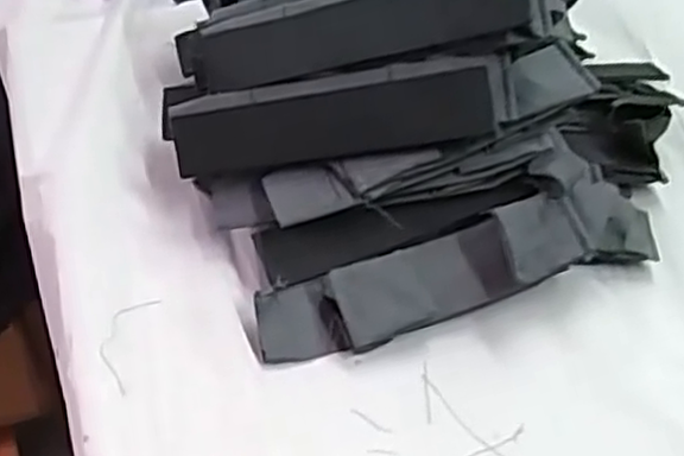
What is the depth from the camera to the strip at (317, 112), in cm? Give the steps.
Opposite edges: (173, 146), (506, 91)
Actual size across the line of sight ≈ 19.4 cm
Size in the image = √((506 - 173)² + (146 - 91)²) = 338 px
Focal length ≈ 850 px
Depth = focal length · actual size / size in the image = 850 · 19.4 / 338 = 48.8 cm
